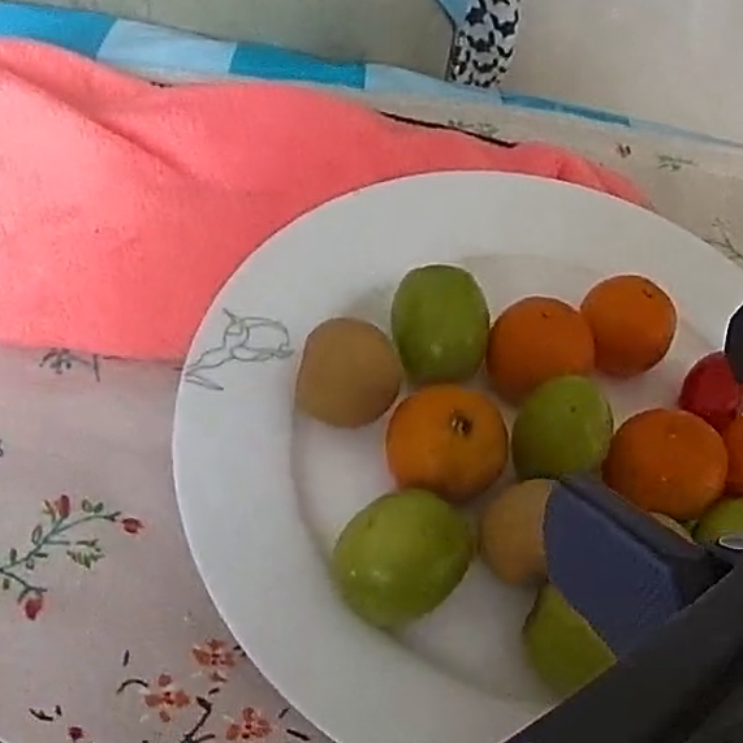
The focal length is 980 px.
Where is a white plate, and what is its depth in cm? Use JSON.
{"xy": [264, 480], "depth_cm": 24.5}
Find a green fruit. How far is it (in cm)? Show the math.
Pixel: (401, 557)
Edge pixels: (350, 607), (452, 505)
Size in pixels = √((452 − 350)² + (607 − 505)²) = 144 px
True size ≈ 3.4 cm
Distance = focal length × true size ÷ size in pixels = 980 × 3.4 ÷ 144 = 23.1 cm
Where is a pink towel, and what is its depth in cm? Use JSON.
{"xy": [26, 193], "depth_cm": 29.6}
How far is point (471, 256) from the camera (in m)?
0.304
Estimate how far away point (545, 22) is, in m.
1.041
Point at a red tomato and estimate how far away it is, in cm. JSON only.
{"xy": [705, 404], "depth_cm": 25.9}
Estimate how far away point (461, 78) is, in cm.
45.4
